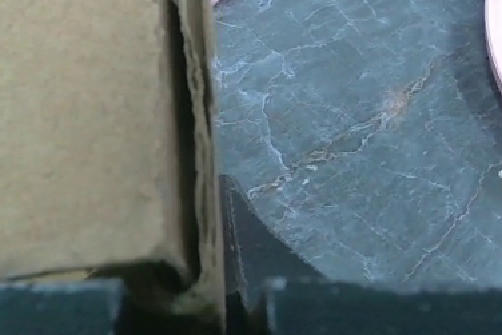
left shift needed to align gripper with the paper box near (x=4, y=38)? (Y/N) Y
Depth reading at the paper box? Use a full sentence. From the look of it, the paper box is 7.3 cm from the camera.
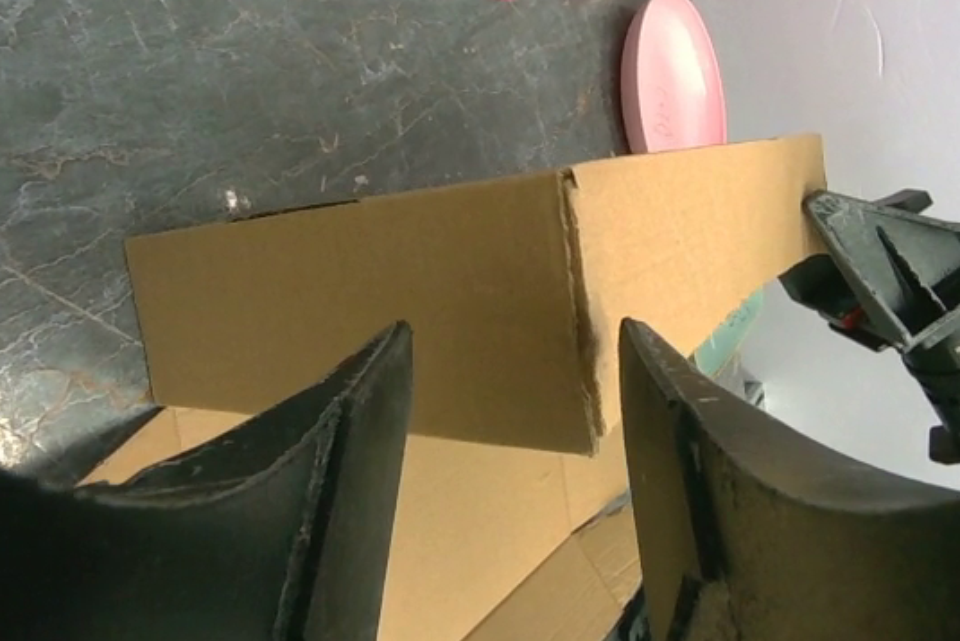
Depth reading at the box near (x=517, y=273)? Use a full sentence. From the look of it, the box near (x=517, y=273) is 15.5 cm from the camera.
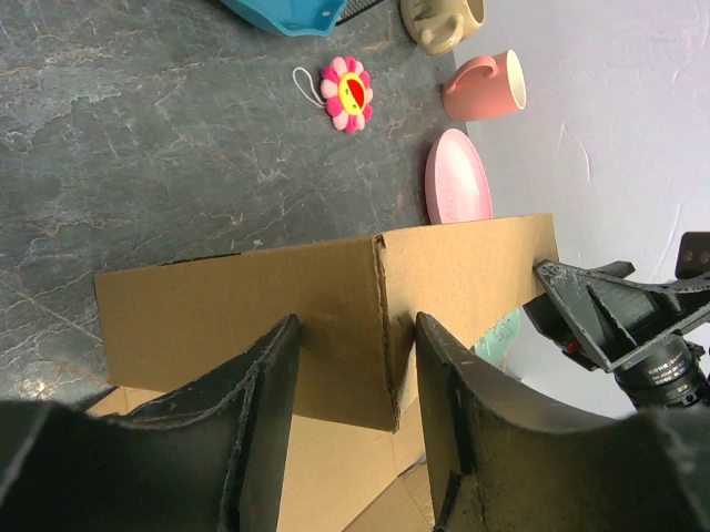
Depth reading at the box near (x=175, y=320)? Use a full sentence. From the look of it, the box near (x=175, y=320) is 20.0 cm from the camera.
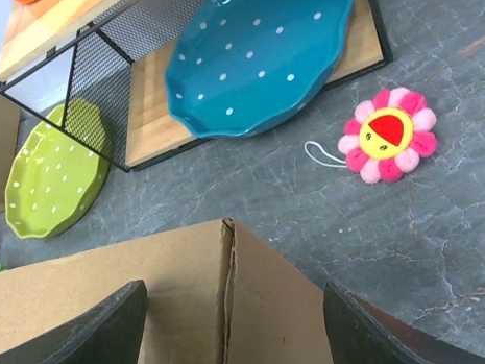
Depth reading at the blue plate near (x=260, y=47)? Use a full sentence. From the look of it, the blue plate is 38.8 cm from the camera.
